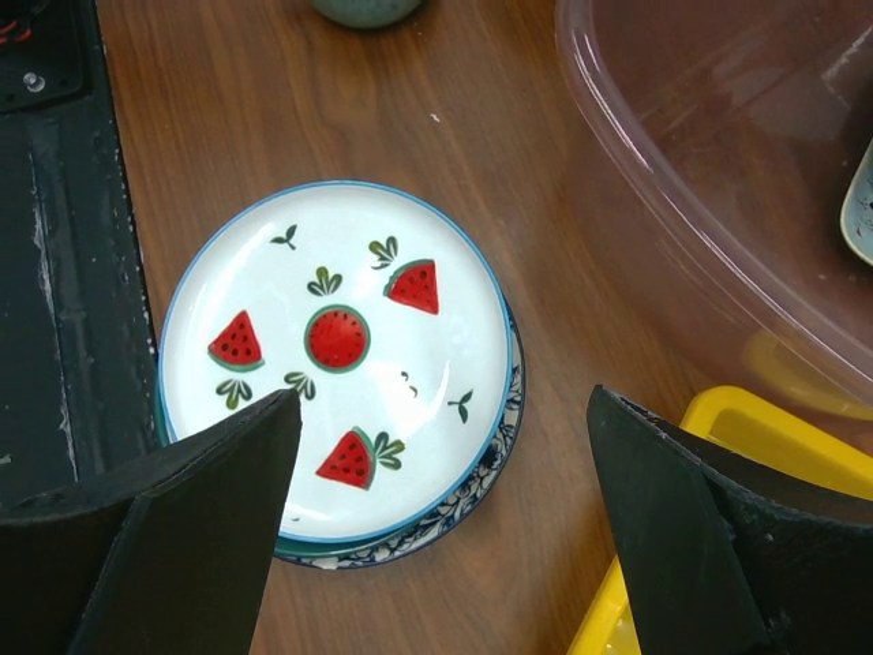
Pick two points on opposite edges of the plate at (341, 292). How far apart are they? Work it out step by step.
Actual size: about 20.4 cm
Edges: (210, 242), (470, 470)
Apparent size = sqrt((470 - 210)^2 + (470 - 242)^2) = 346 px
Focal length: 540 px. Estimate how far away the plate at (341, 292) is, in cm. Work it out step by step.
Distance from the camera = focal length * actual size / apparent size = 540 * 20.4 / 346 = 31.8 cm
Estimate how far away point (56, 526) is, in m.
0.06
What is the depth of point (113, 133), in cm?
39.4
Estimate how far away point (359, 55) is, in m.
0.40
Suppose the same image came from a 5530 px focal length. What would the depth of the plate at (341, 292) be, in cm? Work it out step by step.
Distance from the camera = focal length * actual size / apparent size = 5530 * 20.4 / 346 = 326.0 cm
